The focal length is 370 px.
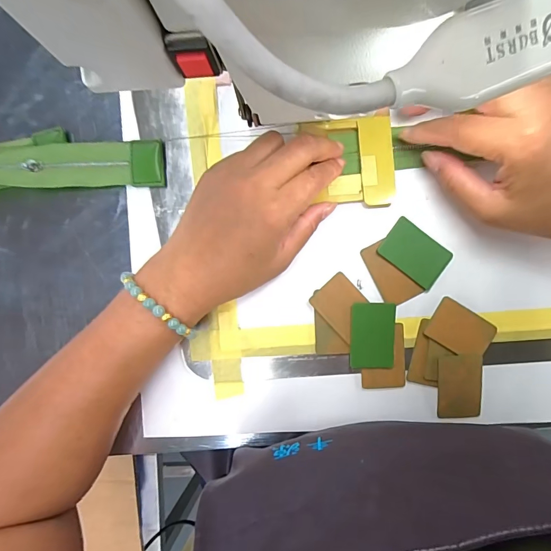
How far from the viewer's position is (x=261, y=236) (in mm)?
241

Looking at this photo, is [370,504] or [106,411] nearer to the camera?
[370,504]

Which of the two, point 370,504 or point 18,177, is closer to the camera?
point 370,504

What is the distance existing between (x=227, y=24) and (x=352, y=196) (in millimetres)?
204

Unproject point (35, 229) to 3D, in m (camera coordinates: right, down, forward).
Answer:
(-0.187, -0.034, 0.317)

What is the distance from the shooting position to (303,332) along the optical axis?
0.956 feet

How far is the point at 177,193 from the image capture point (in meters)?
0.30

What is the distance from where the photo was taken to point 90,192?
31.1 cm

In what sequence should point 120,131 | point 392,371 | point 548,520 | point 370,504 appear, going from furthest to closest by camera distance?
point 120,131 > point 392,371 > point 370,504 > point 548,520

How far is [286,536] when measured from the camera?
168 millimetres

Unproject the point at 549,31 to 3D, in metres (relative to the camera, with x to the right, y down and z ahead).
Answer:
(0.098, -0.085, 0.132)

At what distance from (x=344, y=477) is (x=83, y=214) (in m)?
0.27

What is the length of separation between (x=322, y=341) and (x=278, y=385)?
51 millimetres

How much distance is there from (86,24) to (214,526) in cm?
22.4

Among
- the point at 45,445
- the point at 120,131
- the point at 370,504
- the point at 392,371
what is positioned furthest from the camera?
the point at 120,131

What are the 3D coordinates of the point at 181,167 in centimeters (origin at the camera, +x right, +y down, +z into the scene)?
(-7.0, -8.1, 30.5)

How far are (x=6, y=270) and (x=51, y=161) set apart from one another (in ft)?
0.31

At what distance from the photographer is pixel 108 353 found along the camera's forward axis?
9.75 inches

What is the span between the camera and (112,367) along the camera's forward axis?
0.25 meters

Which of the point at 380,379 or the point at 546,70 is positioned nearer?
the point at 546,70

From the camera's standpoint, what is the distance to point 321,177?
0.26 m

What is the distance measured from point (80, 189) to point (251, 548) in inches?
10.99

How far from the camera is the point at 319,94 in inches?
4.59
